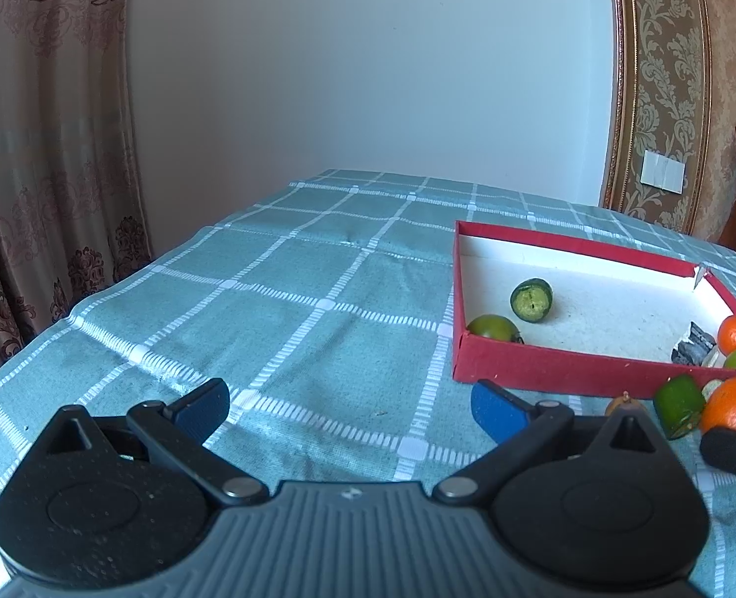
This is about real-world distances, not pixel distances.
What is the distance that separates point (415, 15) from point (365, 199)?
531mm

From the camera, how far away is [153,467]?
0.194 ft

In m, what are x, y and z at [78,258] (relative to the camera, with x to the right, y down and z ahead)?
(-0.698, -0.096, 0.686)

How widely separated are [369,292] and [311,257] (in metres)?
0.078

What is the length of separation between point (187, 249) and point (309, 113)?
56.8 cm

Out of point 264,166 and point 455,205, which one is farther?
point 264,166

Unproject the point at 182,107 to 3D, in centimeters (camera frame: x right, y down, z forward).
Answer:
(-46.4, -48.3, 75.2)

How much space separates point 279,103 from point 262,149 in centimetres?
12.3

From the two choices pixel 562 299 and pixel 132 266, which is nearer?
pixel 562 299

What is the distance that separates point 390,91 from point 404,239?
1.790 feet

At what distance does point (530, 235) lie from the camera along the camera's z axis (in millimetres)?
332

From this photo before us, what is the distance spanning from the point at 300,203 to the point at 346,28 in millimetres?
513

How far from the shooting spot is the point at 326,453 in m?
0.159

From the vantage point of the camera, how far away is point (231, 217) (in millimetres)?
438

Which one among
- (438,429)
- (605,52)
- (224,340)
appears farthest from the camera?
(605,52)

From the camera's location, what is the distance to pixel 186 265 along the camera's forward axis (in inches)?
12.74

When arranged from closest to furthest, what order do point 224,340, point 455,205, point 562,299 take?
point 224,340 < point 562,299 < point 455,205

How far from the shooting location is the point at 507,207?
503mm

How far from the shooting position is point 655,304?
283 millimetres

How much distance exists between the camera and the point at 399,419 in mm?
181

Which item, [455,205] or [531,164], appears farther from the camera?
[531,164]

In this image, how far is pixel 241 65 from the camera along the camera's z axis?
0.713 meters

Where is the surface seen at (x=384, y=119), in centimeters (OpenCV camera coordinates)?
(4.1, -41.2, 77.6)
